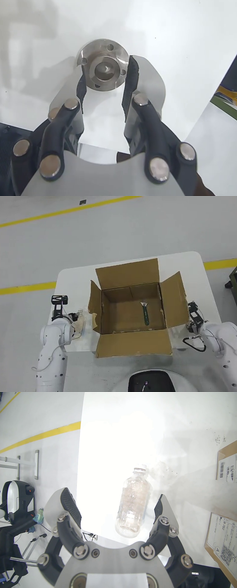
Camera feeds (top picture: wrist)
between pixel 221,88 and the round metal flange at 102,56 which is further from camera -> Pixel 221,88
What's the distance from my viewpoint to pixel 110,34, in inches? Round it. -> 6 inches
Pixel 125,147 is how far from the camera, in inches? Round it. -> 9 inches
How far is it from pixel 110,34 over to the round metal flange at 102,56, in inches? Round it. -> 1 inch
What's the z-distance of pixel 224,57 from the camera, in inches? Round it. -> 7 inches
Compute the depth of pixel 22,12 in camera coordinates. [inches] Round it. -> 5 inches
